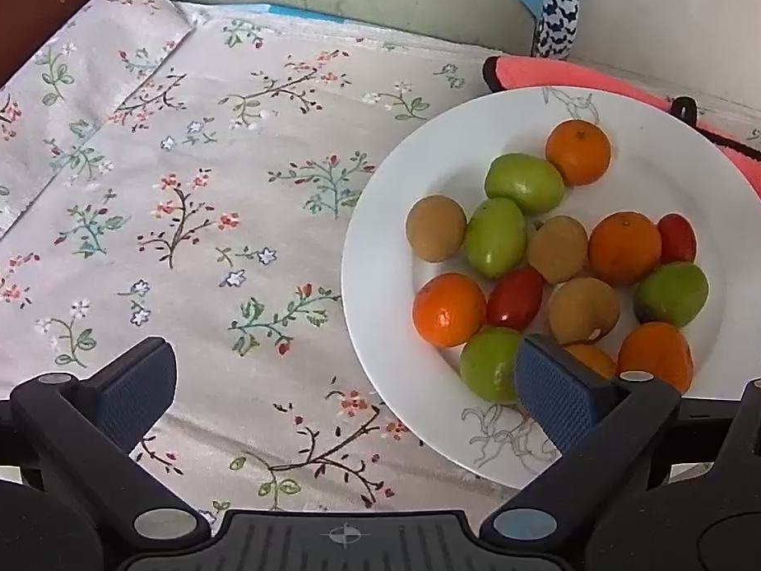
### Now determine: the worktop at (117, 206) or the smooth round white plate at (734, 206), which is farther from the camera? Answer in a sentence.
Of the worktop at (117, 206) and the smooth round white plate at (734, 206), the more distant from the viewpoint is the worktop.

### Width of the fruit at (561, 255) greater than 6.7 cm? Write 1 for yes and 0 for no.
0

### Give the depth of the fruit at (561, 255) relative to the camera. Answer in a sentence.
The camera is separated from the fruit at (561, 255) by 24.9 cm.

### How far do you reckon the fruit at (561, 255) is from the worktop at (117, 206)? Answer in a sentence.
From the fruit at (561, 255) to the worktop at (117, 206) it is 22.8 cm.

